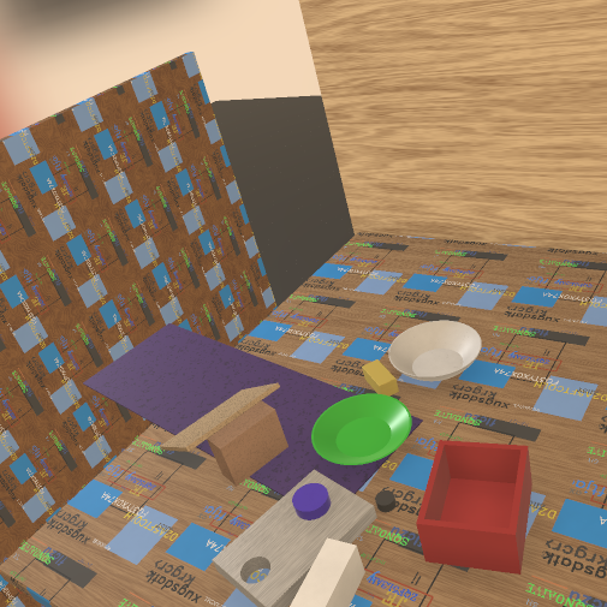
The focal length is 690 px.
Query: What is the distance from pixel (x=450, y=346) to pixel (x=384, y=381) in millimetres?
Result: 138
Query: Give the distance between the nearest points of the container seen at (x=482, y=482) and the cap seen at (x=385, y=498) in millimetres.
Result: 54
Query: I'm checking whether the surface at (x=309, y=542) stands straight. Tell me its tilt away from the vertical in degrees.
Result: 90
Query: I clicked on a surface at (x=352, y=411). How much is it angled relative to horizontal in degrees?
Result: 31
